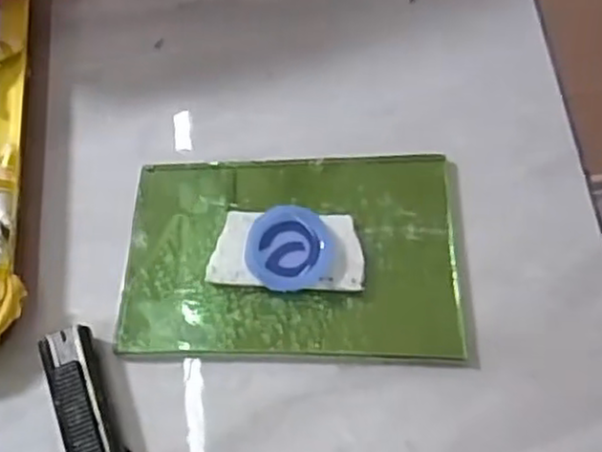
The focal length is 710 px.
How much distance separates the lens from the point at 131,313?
8.61 inches

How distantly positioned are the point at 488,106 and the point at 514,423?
10.8cm

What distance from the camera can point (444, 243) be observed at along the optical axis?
0.735 ft

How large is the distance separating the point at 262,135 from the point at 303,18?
51 mm

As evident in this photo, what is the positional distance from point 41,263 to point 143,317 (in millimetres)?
41

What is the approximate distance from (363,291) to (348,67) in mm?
85

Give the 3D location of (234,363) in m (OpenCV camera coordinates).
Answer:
(-0.020, 0.042, 0.214)

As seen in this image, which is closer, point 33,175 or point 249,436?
point 249,436

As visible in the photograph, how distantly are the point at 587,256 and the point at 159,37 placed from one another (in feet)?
0.547

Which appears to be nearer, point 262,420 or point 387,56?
point 262,420

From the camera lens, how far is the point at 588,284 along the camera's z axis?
223 millimetres

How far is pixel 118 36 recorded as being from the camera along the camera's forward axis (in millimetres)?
264

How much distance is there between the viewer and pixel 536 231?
23.0 cm

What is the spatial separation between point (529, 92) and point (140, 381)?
16.4cm

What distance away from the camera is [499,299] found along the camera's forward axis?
22.1 cm

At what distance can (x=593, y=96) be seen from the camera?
116.2cm

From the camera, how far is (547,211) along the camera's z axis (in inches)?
9.14

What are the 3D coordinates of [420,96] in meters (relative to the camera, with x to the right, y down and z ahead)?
(0.042, -0.045, 0.252)

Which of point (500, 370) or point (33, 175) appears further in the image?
point (33, 175)

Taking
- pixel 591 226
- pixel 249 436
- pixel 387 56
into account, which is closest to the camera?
pixel 249 436

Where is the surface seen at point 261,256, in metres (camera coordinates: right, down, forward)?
(-0.012, 0.010, 0.220)

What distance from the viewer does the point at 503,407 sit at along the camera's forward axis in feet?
0.686

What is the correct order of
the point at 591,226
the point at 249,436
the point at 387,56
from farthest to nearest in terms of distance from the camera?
the point at 387,56 → the point at 591,226 → the point at 249,436
